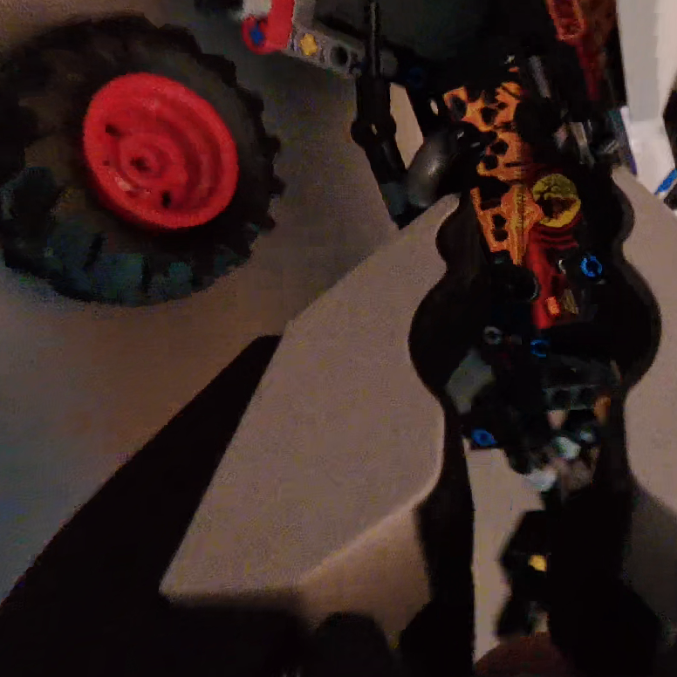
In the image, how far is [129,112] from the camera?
0.506 feet

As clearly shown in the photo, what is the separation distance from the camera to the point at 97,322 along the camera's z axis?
0.535ft

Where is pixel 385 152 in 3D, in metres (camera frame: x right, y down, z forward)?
(0.011, -0.041, 0.151)

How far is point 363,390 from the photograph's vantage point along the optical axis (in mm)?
87

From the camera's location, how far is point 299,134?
0.202m

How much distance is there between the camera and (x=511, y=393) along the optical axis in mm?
166

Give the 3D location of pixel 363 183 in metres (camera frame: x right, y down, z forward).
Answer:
(0.009, -0.049, 0.218)

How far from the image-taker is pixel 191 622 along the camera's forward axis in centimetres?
7.0

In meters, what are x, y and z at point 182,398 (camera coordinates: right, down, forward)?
(-0.031, 0.011, 0.174)

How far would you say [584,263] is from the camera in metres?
0.139

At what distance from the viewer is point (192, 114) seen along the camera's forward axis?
0.156m

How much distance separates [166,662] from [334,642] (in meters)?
0.014

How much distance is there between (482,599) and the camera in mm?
234
